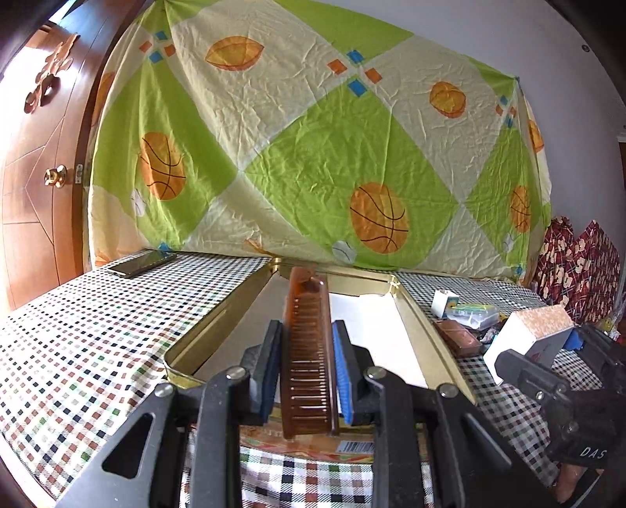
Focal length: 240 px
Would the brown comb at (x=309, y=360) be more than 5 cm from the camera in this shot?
yes

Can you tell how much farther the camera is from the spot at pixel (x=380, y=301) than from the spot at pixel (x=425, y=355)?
roughly 16.0 cm

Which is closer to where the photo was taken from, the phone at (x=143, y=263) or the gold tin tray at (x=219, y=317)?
the gold tin tray

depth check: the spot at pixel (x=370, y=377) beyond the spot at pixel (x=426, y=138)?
no

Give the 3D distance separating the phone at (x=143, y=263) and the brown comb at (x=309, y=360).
roughly 43.8 cm

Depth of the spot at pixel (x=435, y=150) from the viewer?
roughly 48.3 cm

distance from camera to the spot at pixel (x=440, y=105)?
roughly 45.0 cm

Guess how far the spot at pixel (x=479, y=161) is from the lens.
roughly 49.6 cm

